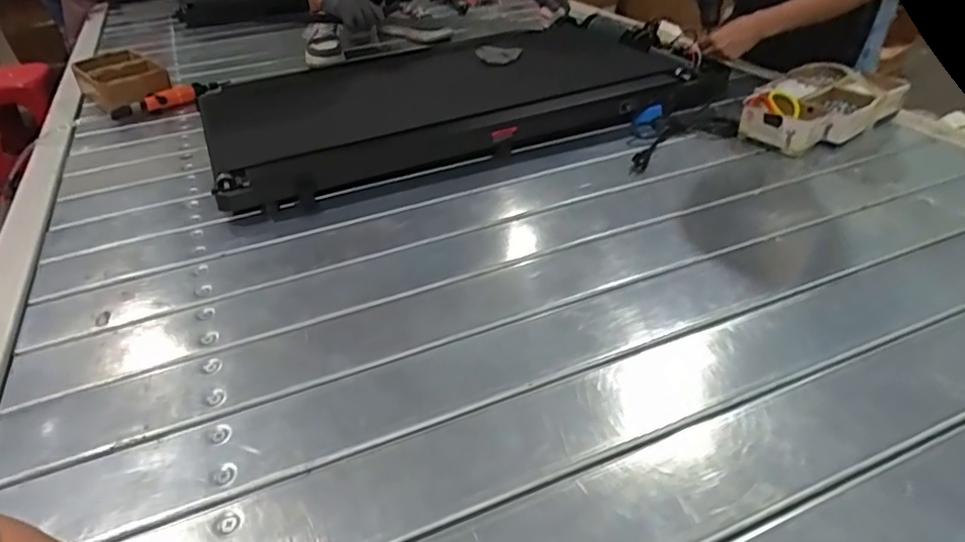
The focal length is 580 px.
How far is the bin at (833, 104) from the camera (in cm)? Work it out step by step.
Opposite edges: (738, 125), (909, 83)
True size ≈ 33.8 cm
Size in pixels = √((909 - 738)² + (125 - 83)²) = 176 px
Distance from the camera = focal length · true size / size in pixels = 580 · 33.8 / 176 = 111.4 cm
